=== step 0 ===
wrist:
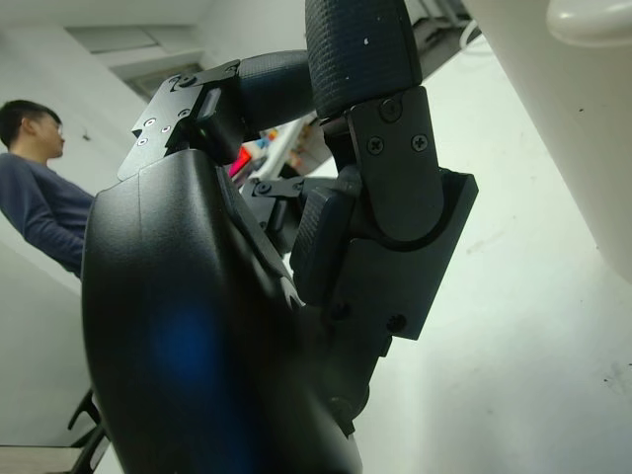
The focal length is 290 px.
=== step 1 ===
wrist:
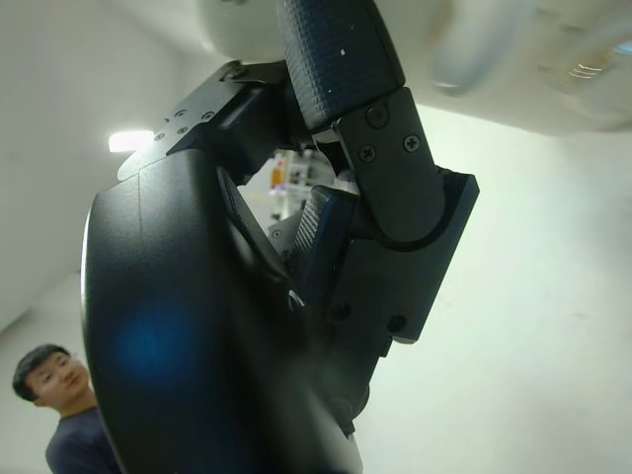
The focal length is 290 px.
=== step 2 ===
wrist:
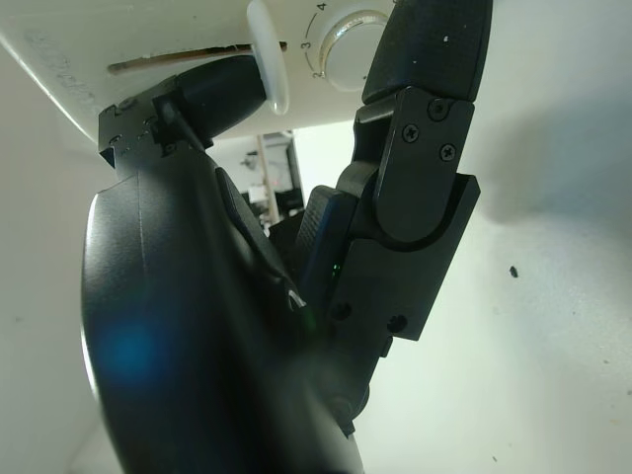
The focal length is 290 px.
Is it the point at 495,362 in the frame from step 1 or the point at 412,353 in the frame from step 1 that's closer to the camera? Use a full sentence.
From the camera's viewpoint, the closer of the point at 495,362 in the frame from step 1 and the point at 412,353 in the frame from step 1 is the point at 495,362 in the frame from step 1.
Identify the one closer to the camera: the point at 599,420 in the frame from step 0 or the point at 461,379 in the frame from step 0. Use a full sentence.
The point at 599,420 in the frame from step 0 and the point at 461,379 in the frame from step 0 differ in depth, and the closer of them is the point at 599,420 in the frame from step 0.
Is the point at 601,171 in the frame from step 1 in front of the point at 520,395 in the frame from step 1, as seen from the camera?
yes
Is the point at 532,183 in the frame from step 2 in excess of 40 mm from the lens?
yes
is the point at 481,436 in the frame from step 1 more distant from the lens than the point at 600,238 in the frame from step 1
yes
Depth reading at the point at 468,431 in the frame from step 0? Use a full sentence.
The z-distance from the camera to the point at 468,431 in the frame from step 0 is 141 mm.
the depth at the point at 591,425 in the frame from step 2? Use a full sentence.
From where the picture was taken, the point at 591,425 in the frame from step 2 is about 92 mm away.
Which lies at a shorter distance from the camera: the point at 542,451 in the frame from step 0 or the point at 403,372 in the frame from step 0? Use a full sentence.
The nearer to the camera, of the point at 542,451 in the frame from step 0 and the point at 403,372 in the frame from step 0, is the point at 542,451 in the frame from step 0.
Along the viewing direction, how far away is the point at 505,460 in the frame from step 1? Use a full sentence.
The point at 505,460 in the frame from step 1 sits 158 mm from the camera.
